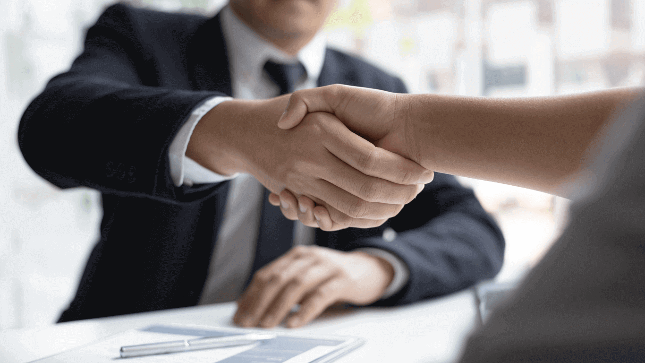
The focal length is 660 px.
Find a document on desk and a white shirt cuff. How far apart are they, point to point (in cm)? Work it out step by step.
Document on desk: at (237, 353), depth ≈ 48.5 cm
White shirt cuff: at (181, 144), depth ≈ 57.5 cm
Offset in the image plane ≈ 16.9 cm
Depth offset = 57.5 - 48.5 = 9.0 cm
Total distance = √(offset in the image plane² + depth offset²) = √(16.9² + 9.0²) = 19.1 cm
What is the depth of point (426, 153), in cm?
53.2
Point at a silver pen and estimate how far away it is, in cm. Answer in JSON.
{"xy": [193, 344], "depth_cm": 49.4}
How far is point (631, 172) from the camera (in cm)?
25.6
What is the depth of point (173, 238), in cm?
77.5
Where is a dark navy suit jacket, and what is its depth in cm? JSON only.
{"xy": [184, 221], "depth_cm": 77.7}
